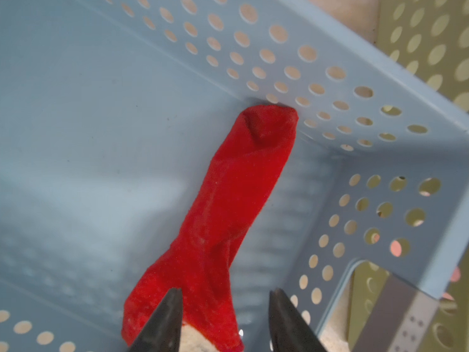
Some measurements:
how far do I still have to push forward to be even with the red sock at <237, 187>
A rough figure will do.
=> roughly 0.04 meters
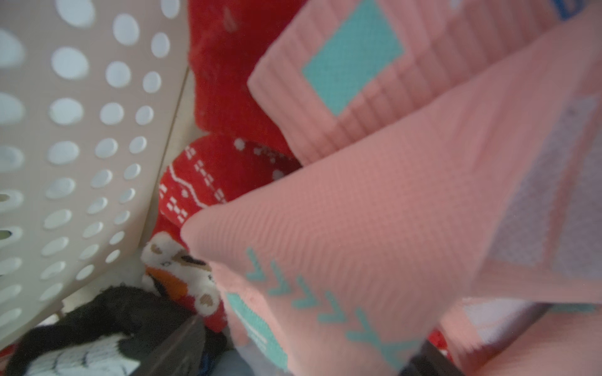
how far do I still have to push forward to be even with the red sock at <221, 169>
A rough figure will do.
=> roughly 0.03 meters
